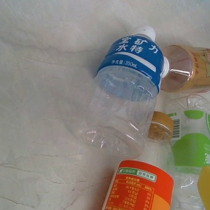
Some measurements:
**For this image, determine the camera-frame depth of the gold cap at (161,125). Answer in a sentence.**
The distance between the lens and the gold cap at (161,125) is 23.3 centimetres.

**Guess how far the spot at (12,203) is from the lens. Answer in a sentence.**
The camera sees the spot at (12,203) at a depth of 15.5 centimetres.

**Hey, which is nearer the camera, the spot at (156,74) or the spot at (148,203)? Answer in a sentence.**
Of the spot at (156,74) and the spot at (148,203), the shallower in depth is the spot at (148,203).

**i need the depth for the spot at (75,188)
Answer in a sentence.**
The image puts the spot at (75,188) at a depth of 19.2 centimetres.

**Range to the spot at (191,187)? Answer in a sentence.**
The spot at (191,187) appears at a camera distance of 24.8 centimetres.

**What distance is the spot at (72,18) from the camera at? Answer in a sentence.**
Measured from the camera, the spot at (72,18) is 23.4 centimetres away.

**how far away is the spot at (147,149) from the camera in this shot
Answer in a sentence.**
The z-distance from the camera to the spot at (147,149) is 26.8 centimetres.

